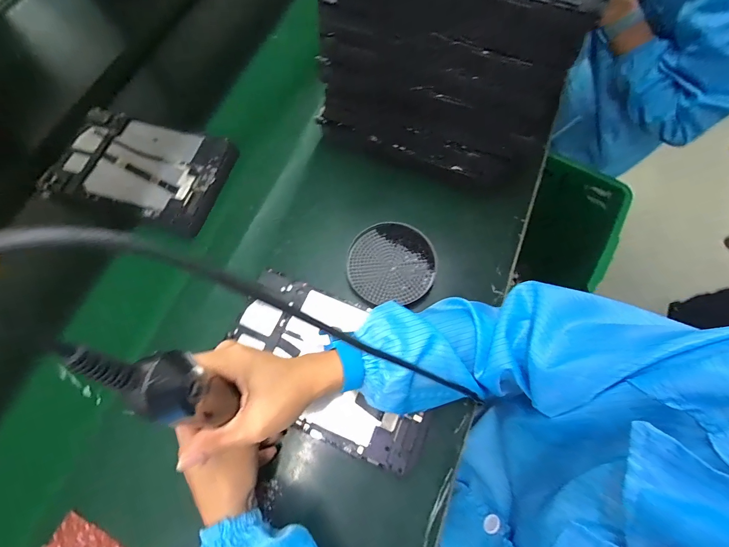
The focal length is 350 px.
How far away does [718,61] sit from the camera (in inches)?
16.69

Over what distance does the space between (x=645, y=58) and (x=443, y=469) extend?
65.3cm

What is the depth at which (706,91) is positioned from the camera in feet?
1.456

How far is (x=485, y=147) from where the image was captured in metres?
0.396

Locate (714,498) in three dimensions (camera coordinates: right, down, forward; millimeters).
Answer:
(173, 111, 171)

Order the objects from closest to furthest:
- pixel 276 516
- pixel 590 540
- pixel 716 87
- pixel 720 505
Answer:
1. pixel 720 505
2. pixel 590 540
3. pixel 276 516
4. pixel 716 87

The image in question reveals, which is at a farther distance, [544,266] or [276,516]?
[544,266]

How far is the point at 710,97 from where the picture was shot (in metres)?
0.442

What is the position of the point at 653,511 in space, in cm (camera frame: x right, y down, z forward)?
(15.6, 12.8, 18.7)

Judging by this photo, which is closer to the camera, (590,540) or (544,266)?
(590,540)

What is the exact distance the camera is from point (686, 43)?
1.524 feet

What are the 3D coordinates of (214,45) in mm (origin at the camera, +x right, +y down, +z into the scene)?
(-306, -464, 708)

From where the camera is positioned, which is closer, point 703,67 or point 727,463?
point 727,463

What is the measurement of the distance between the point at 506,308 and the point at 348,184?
302mm

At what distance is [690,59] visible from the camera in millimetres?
463

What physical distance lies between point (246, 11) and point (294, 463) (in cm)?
79.8

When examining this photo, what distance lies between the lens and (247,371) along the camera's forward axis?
0.830ft

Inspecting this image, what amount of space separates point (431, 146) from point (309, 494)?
43.4 centimetres

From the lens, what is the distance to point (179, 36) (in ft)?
2.274

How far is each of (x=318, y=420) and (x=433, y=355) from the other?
14.9cm

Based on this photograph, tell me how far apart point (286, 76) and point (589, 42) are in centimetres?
55.7

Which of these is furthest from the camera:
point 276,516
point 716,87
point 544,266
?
point 544,266

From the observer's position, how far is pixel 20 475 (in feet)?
1.316
